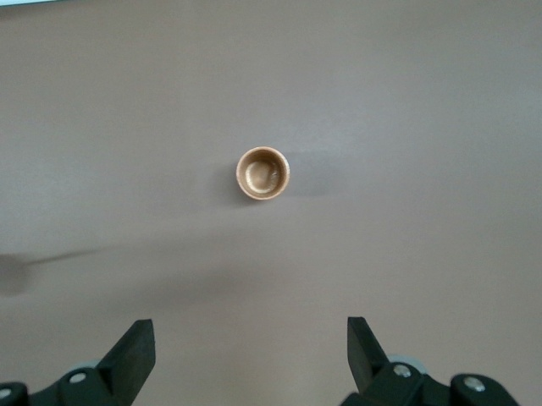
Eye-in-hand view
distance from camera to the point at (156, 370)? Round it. about 64 centimeters
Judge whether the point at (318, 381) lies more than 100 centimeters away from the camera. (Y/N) N
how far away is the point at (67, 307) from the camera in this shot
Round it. about 63 centimeters
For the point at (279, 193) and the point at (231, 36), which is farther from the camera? the point at (231, 36)
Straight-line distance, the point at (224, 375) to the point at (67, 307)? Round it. about 33 centimeters
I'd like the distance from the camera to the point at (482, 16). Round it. about 61 centimeters
